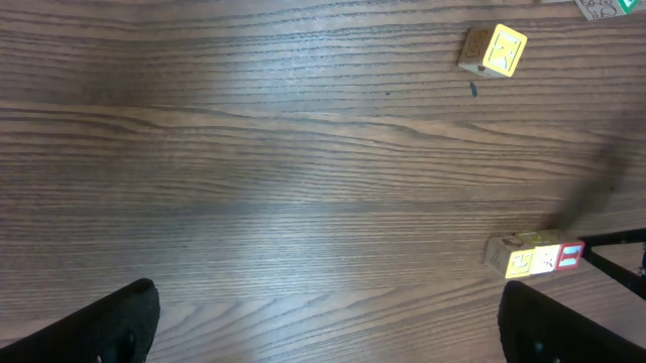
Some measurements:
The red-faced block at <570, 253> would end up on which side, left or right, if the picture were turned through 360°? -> right
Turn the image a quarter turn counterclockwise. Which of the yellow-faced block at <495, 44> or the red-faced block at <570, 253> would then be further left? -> the yellow-faced block
